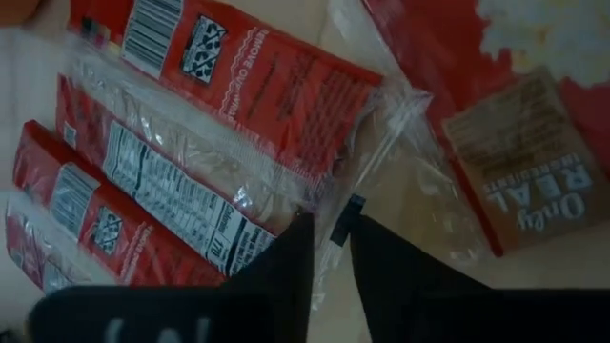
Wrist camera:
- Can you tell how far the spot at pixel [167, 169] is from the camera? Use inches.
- Roughly 4.9 in.
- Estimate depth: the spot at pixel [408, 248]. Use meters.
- Roughly 0.076 m.
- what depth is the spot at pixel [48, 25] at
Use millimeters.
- Looks like 174 mm.
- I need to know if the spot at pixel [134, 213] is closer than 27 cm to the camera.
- yes
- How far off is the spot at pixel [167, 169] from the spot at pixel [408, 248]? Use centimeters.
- ~9.7 cm
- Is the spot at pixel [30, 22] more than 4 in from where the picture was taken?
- yes
